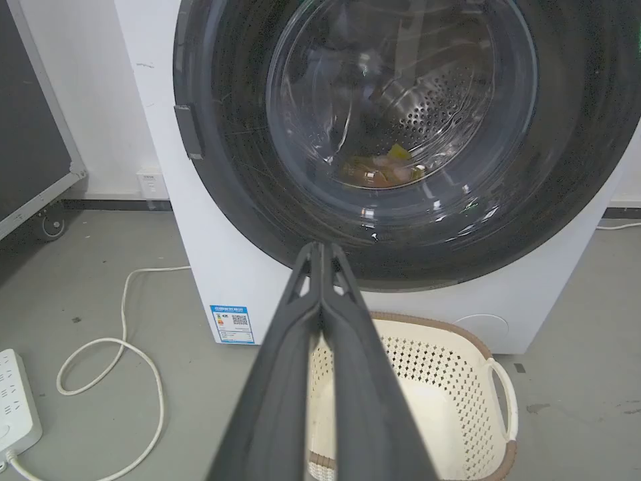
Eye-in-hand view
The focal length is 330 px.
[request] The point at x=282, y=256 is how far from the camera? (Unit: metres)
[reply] 0.467
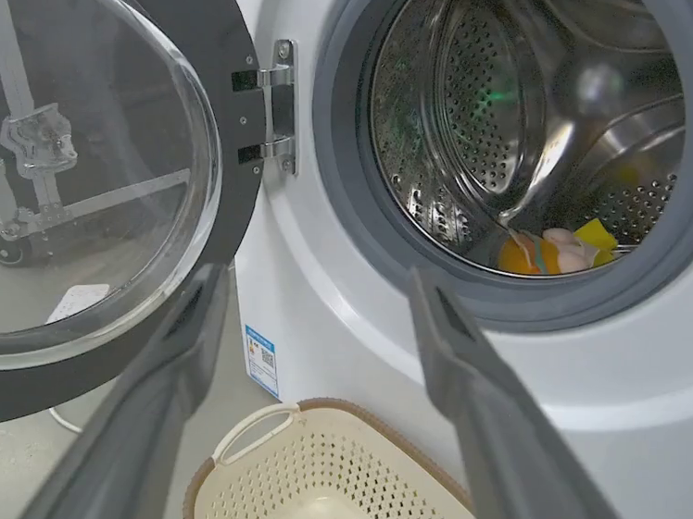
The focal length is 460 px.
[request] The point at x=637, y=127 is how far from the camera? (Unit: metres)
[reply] 0.616
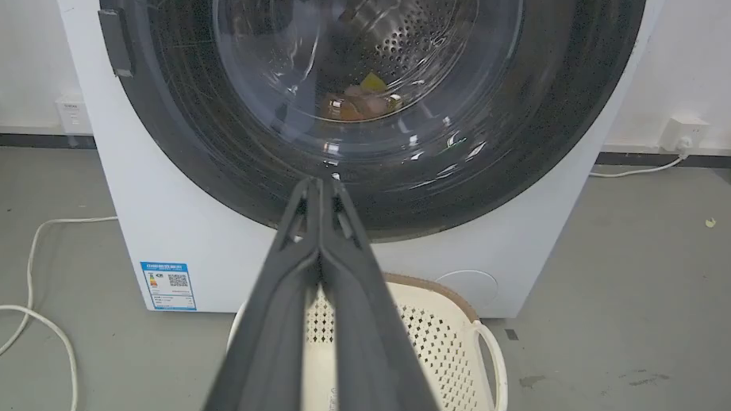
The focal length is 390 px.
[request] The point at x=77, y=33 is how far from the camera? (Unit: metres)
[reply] 0.343
